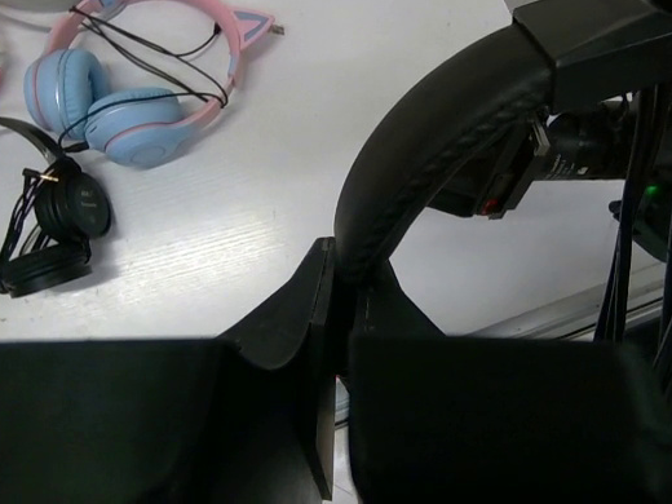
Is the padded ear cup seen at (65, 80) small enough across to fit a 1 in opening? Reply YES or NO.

NO

